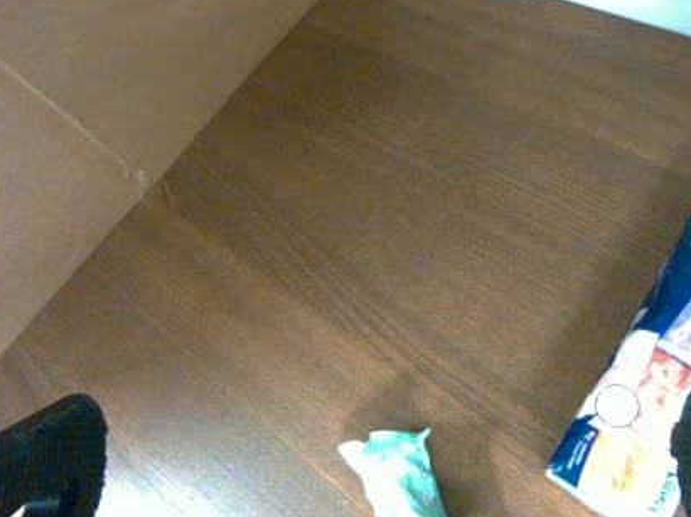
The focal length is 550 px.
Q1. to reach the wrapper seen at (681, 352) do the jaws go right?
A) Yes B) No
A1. A

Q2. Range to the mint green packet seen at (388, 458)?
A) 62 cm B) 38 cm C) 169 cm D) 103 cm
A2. B

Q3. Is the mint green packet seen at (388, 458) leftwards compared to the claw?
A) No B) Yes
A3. B

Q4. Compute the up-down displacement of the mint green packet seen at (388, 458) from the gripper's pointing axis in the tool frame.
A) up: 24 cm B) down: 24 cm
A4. B

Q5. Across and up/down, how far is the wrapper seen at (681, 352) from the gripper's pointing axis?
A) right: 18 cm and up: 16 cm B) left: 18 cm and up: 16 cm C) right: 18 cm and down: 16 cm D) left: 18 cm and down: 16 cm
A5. C

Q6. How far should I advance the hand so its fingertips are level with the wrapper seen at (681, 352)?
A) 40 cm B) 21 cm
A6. B

